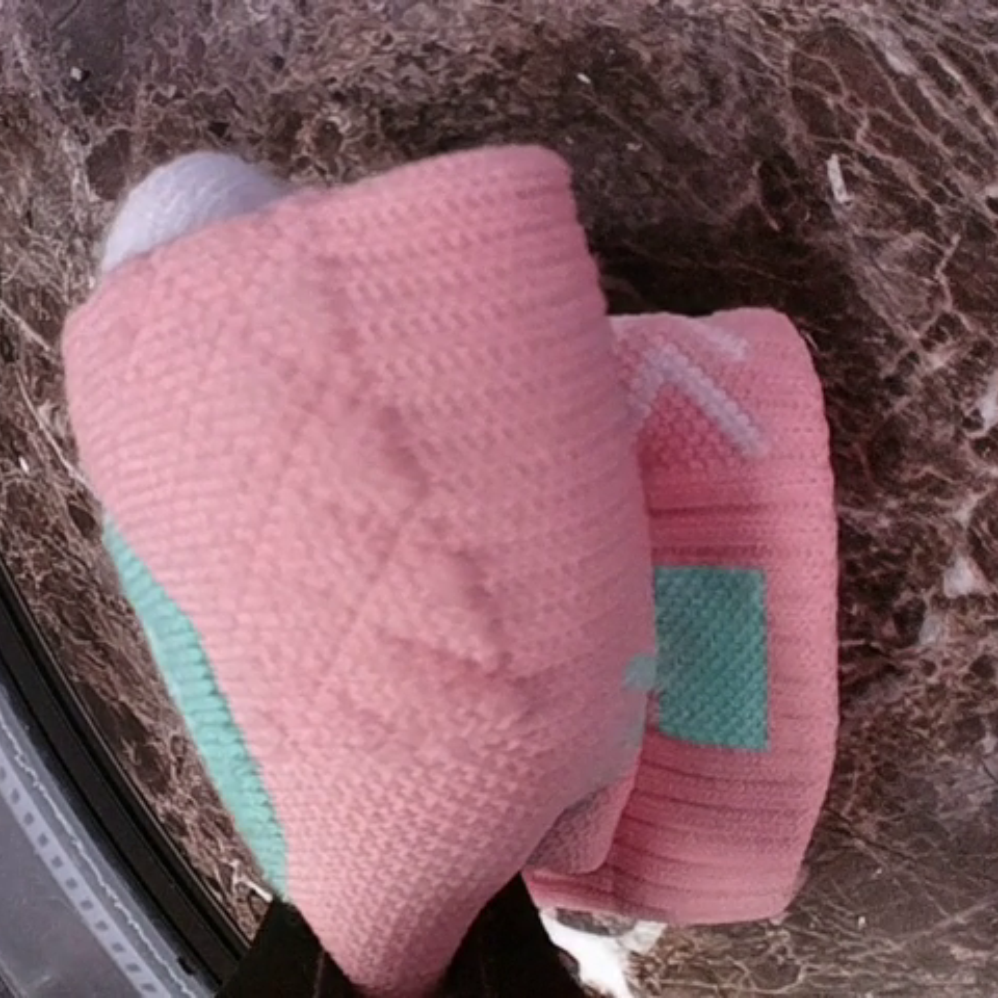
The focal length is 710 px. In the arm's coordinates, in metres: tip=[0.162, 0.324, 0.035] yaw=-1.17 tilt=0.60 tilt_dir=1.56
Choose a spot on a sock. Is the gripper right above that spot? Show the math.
Sock: pixel (346, 396)
Where the gripper would land: (483, 773)
Gap right in the image ≈ 0.017 m (measured parallel to the ground, though from here the point appears left of the landing spot)
Gap up in the image ≈ 0.068 m
Image right, in the arm's axes = (cos(yaw), sin(yaw)) = (cos(-1.17), sin(-1.17)) = (0.390, -0.921)
Image up, in the arm's axes = (-sin(yaw), cos(yaw)) = (0.921, 0.390)
Move = gap right * image right + gap up * image up = 0.017 * (0.390, -0.921) + 0.068 * (0.921, 0.390) = (0.069, 0.011) m
New position = tip + move = (0.162, 0.324) + (0.069, 0.011) = (0.231, 0.335) m
Distance to move = sqrt(0.069^2 + 0.011^2) = 0.070 m
Lined up (within 0.02 m)? 0.070 >= 0.02, so no
